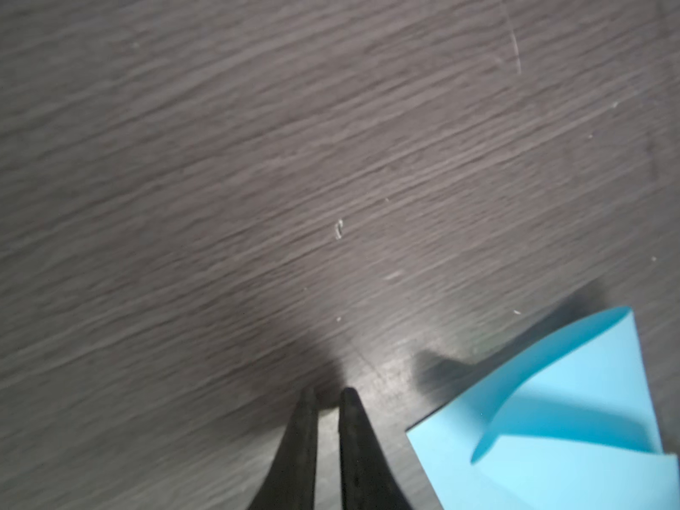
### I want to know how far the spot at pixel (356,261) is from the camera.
9.6 centimetres

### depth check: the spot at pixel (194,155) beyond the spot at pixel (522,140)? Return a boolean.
false

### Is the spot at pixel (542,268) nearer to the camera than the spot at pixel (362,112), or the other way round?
the spot at pixel (362,112)

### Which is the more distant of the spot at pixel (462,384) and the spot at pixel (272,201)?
the spot at pixel (462,384)

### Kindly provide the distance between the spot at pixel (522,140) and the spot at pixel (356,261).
7.1 centimetres

